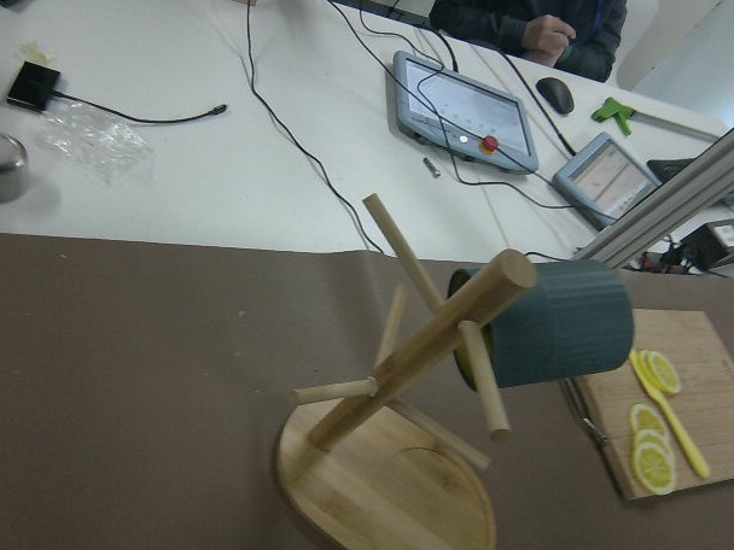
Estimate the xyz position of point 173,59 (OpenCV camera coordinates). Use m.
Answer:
(-0.272, -0.303, 0.786)

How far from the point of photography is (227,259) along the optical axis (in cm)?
56.3

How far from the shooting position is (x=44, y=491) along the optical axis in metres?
0.39

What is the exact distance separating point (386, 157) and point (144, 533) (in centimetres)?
70.3

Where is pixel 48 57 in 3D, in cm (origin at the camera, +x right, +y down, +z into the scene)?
(-38.2, -26.2, 66.9)

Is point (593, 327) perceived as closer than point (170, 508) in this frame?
Yes

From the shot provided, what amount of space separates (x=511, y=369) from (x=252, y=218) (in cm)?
47.9

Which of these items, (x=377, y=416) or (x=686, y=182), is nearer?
(x=377, y=416)

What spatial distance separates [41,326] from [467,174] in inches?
31.71

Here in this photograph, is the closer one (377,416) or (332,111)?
(377,416)

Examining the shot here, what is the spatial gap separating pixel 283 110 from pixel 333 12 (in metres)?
0.34

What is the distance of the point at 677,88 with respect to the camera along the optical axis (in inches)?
98.61

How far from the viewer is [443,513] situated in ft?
1.81

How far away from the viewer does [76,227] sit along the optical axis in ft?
1.90

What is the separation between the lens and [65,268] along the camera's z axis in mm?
470

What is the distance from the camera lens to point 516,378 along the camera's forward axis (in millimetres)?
339

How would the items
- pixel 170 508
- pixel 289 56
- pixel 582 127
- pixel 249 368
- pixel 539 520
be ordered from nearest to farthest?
pixel 170 508 < pixel 249 368 < pixel 539 520 < pixel 289 56 < pixel 582 127

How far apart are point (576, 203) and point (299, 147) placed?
0.66 m

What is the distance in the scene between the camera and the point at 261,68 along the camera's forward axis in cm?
88.3

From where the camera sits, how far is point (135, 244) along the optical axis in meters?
0.52

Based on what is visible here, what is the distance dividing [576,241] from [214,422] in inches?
36.70

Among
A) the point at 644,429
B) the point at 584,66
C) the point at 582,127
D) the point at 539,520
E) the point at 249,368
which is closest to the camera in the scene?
the point at 249,368

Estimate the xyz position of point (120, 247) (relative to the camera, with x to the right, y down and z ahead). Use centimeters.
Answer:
(-22.2, -2.4, 50.5)
